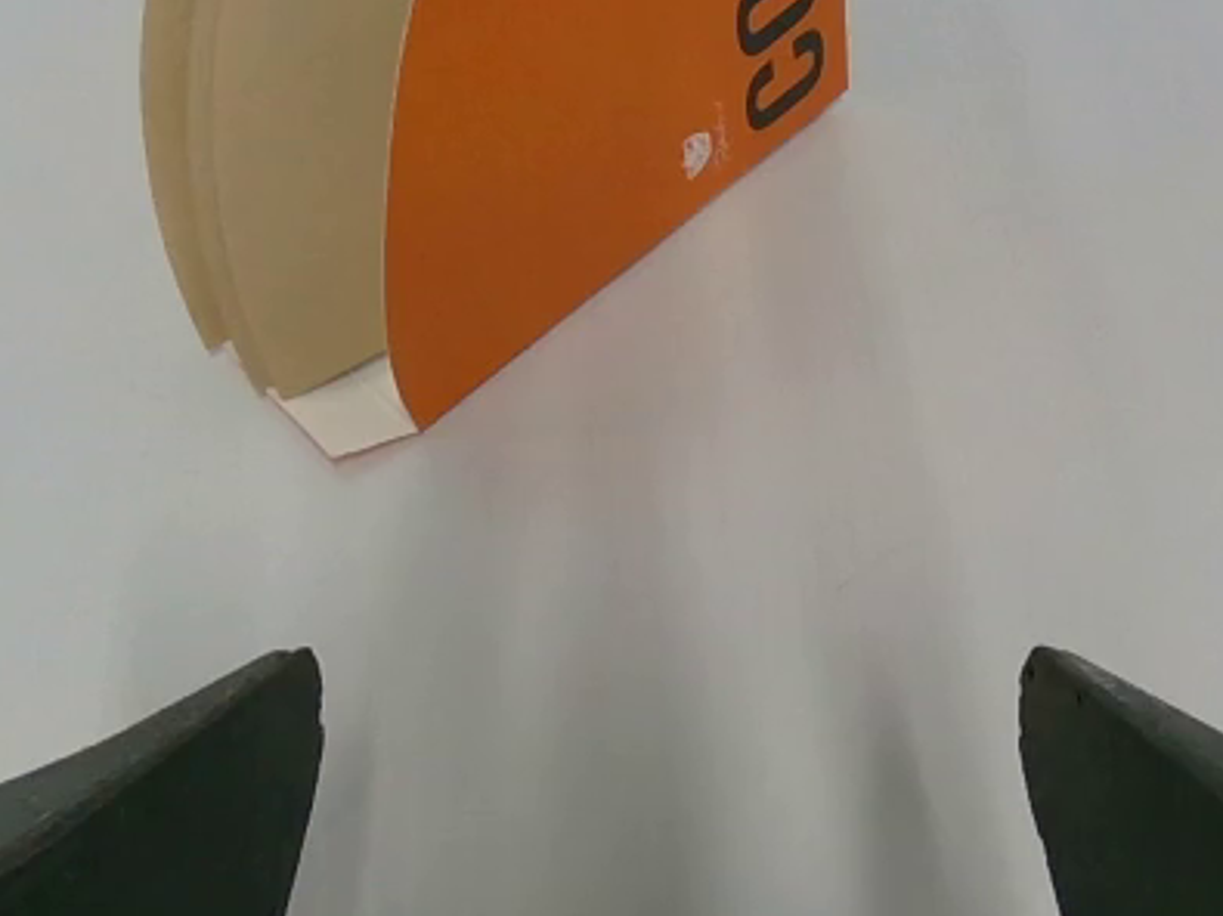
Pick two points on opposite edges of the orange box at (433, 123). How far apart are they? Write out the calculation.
Actual size ~ 13.7 cm
Endpoints: (147, 123), (809, 123)
Size in the image = 809 - 147 = 662 px
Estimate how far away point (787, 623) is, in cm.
21.9
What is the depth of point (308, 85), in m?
0.222
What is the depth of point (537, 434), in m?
0.242
